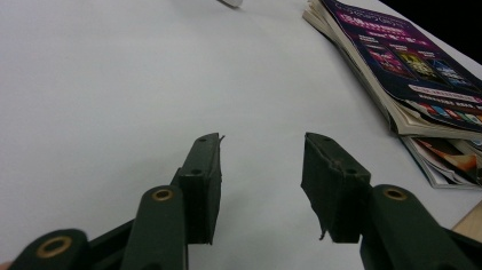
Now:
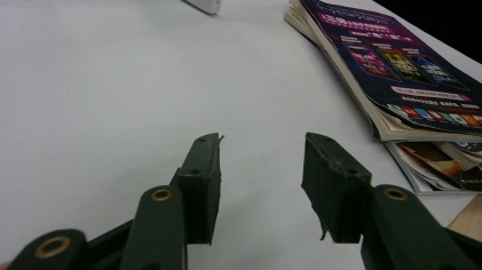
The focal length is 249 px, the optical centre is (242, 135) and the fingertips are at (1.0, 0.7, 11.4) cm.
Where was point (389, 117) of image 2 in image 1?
[408, 110]
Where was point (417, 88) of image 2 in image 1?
[433, 88]
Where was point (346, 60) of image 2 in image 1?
[365, 57]
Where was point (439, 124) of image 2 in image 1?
[455, 121]
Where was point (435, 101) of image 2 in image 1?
[451, 101]
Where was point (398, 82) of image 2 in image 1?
[415, 81]
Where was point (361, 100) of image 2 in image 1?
[379, 95]
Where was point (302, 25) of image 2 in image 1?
[321, 23]
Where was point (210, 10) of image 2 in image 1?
[233, 4]
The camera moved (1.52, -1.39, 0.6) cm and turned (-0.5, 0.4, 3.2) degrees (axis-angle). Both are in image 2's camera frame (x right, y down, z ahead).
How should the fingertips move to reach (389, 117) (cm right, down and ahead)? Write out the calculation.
Same point in image 1: (408, 110)
Lens distortion: small
With the camera's turn undone = (408, 110) rotated by (0.5, -0.4, -3.2) degrees = (404, 99)
Disparity in y = 99 - 117 = -18 px
Pixels from centre = 99 - 135 = -36 px
Depth = (focal length * move down - pixels from centre * move ahead) / disparity = (249 * (-1.39) - (-36) * 0.6) / (-18) = (-346.11 - (-21.6)) / (-18) = -324.51 / (-18) = 18.0 cm
Right of the camera: about 10.8 cm
Down from the camera: about -1.3 cm
From the fingertips = (right, down, depth) - fingertips = (10.8, -1.3, 18.0) - (1.0, 0.7, 11.4) = (9.8, -2.0, 6.6) cm
Is that point where the fingertips would close? no
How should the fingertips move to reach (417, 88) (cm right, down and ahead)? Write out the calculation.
Same point in image 1: (433, 88)
Lens distortion: small
With the camera's turn undone = (433, 88) rotated by (0.5, -0.4, -3.2) degrees = (428, 75)
Disparity in y = 75 - 88 = -13 px
Pixels from centre = 75 - 135 = -60 px
Depth = (focal length * move down - pixels from centre * move ahead) / disparity = (249 * (-1.39) - (-60) * 0.6) / (-13) = (-346.11 - (-36)) / (-13) = -310.11 / (-13) = 23.9 cm
Right of the camera: about 17.0 cm
Down from the camera: about -4.5 cm
From the fingertips = (right, down, depth) - fingertips = (17.0, -4.5, 23.9) - (1.0, 0.7, 11.4) = (16.0, -5.2, 12.5) cm
Is that point where the fingertips would close? no
